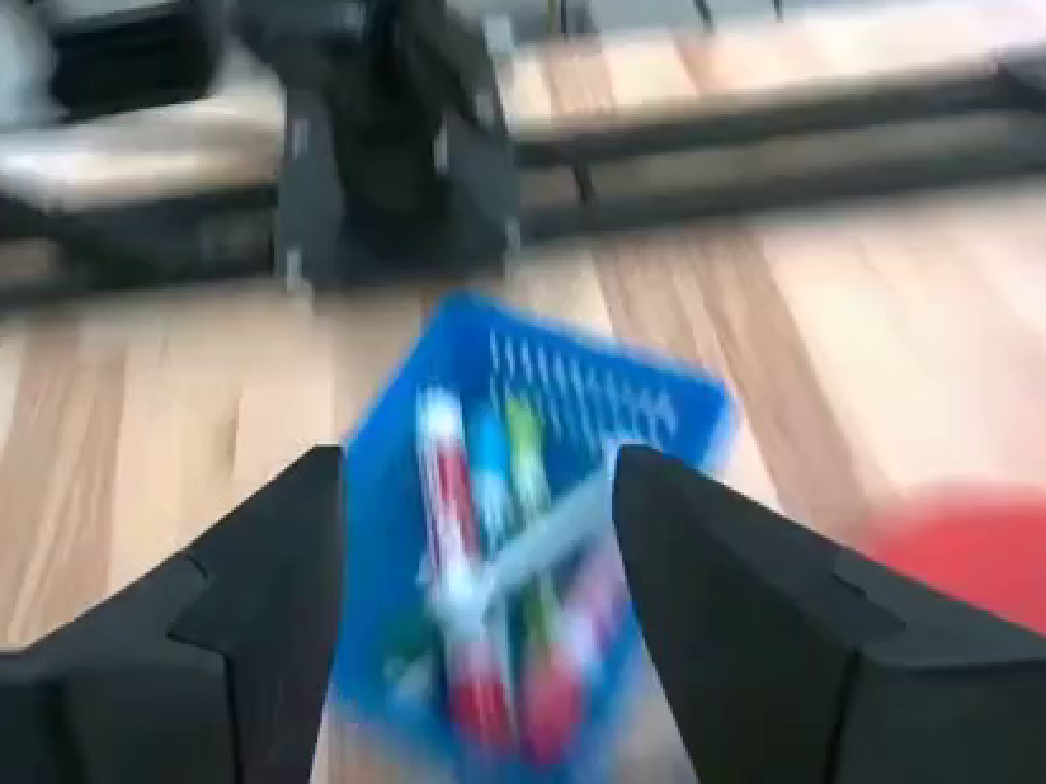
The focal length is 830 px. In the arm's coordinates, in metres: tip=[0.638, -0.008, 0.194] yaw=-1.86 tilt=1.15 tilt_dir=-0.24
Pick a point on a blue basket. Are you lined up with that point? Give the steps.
Blue basket: at (651, 414)
Going straight down, the gripper lands: below the image
Offset right in the image ≈ 0.063 m
Offset up in the image ≈ 0.126 m
Image right, in the arm's axes = (cos(yaw), sin(yaw)) = (cos(-1.86), sin(-1.86)) = (-0.285, -0.958)
Image up, in the arm's axes = (-sin(yaw), cos(yaw)) = (0.958, -0.285)
Move = offset right × image right + offset up × image up = 0.063 × (-0.285, -0.958) + 0.126 × (0.958, -0.285) = (0.103, -0.096) m
Target = tip + move = (0.638, -0.008) + (0.103, -0.096) = (0.741, -0.104) m
Length of the move = √(0.103² + (-0.096)²) = 0.141 m
Lined up (within 0.02 m)? 0.141 ≥ 0.02, so no
